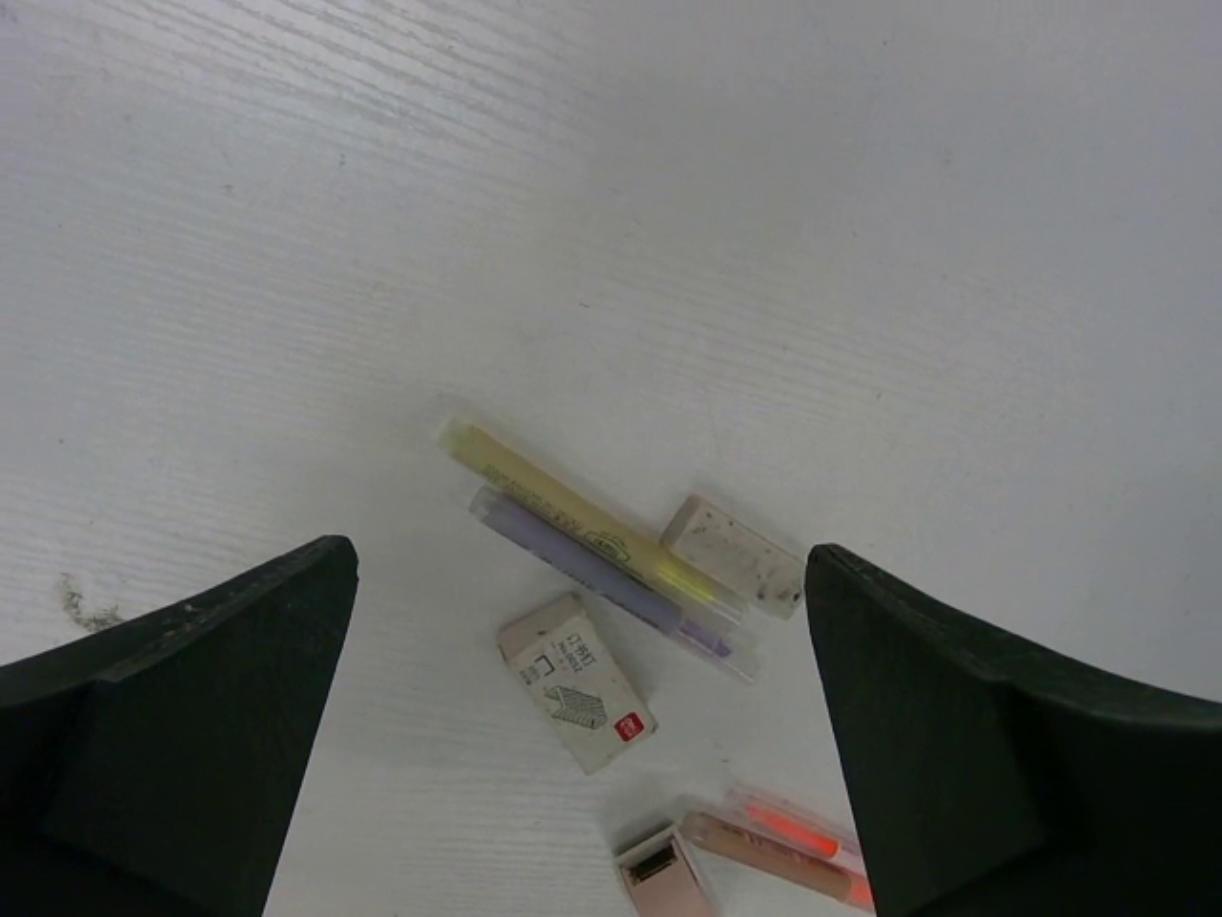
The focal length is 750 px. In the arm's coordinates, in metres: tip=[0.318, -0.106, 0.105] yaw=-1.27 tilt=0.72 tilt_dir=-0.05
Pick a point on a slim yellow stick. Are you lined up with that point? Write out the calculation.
Slim yellow stick: pixel (554, 497)
Going straight down, the gripper lands at: (508, 468)
Offset right in the image ≈ 0.014 m
Offset up in the image ≈ -0.010 m
Image right, in the arm's axes = (cos(yaw), sin(yaw)) = (cos(-1.27), sin(-1.27)) = (0.296, -0.955)
Image up, in the arm's axes = (-sin(yaw), cos(yaw)) = (0.955, 0.296)
Move = offset right × image right + offset up × image up = 0.014 × (0.296, -0.955) + (-0.010) × (0.955, 0.296) = (-0.005, -0.016) m
Target = tip + move = (0.318, -0.106) + (-0.005, -0.016) = (0.313, -0.122) m
Length of the move = √((-0.005)² + (-0.016)²) = 0.017 m
Lined up (within 0.02 m)? 0.017 < 0.02, so yes
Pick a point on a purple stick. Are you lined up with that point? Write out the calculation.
Purple stick: pixel (659, 608)
Going straight down, the gripper lands at: (508, 468)
Offset right in the image ≈ 0.048 m
Offset up in the image ≈ -0.050 m
Image right, in the arm's axes = (cos(yaw), sin(yaw)) = (cos(-1.27), sin(-1.27)) = (0.296, -0.955)
Image up, in the arm's axes = (-sin(yaw), cos(yaw)) = (0.955, 0.296)
Move = offset right × image right + offset up × image up = 0.048 × (0.296, -0.955) + (-0.050) × (0.955, 0.296) = (-0.034, -0.061) m
Target = tip + move = (0.318, -0.106) + (-0.034, -0.061) = (0.284, -0.167) m
Length of the move = √((-0.034)² + (-0.061)²) = 0.070 m
Lined up (within 0.02 m)? 0.070 ≥ 0.02, so no
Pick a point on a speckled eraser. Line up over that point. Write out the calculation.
Speckled eraser: pixel (730, 554)
Going straight down, the gripper lands at: (508, 468)
Offset right in the image ≈ 0.072 m
Offset up in the image ≈ -0.033 m
Image right, in the arm's axes = (cos(yaw), sin(yaw)) = (cos(-1.27), sin(-1.27)) = (0.296, -0.955)
Image up, in the arm's axes = (-sin(yaw), cos(yaw)) = (0.955, 0.296)
Move = offset right × image right + offset up × image up = 0.072 × (0.296, -0.955) + (-0.033) × (0.955, 0.296) = (-0.010, -0.079) m
Target = tip + move = (0.318, -0.106) + (-0.010, -0.079) = (0.308, -0.185) m
Length of the move = √((-0.010)² + (-0.079)²) = 0.080 m
Already lined up (within 0.02 m)? 0.080 ≥ 0.02, so no
